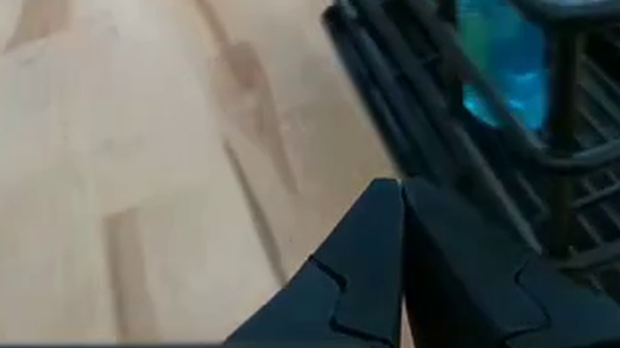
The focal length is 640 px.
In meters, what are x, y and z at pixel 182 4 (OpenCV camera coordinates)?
(-0.059, -0.078, 0.293)

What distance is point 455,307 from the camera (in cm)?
7.6

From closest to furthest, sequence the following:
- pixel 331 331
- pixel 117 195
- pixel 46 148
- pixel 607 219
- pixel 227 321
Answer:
pixel 331 331 < pixel 607 219 < pixel 227 321 < pixel 117 195 < pixel 46 148

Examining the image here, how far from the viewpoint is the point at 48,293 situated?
20.0cm

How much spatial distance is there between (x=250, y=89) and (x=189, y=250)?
0.070 m

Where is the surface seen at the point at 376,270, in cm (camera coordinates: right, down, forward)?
(0.8, 1.1, 7.4)

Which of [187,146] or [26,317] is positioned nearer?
[26,317]

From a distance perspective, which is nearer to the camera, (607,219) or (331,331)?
(331,331)

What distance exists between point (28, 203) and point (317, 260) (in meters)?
0.180

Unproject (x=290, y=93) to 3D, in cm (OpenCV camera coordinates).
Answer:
(-0.7, -3.0, 23.3)

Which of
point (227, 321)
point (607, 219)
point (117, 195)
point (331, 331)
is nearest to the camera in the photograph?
point (331, 331)

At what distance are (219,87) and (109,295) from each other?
8.8cm

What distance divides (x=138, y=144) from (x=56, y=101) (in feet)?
0.180

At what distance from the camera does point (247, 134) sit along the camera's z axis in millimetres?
225

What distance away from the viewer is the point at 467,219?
0.089 m

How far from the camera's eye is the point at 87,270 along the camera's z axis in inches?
7.96

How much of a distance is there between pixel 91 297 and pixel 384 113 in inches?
4.12

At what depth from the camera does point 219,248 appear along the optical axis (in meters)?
0.198

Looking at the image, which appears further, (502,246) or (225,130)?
(225,130)

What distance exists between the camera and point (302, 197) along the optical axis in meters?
0.204

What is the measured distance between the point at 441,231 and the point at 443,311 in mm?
10

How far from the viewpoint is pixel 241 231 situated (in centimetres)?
20.0

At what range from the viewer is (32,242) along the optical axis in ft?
0.704
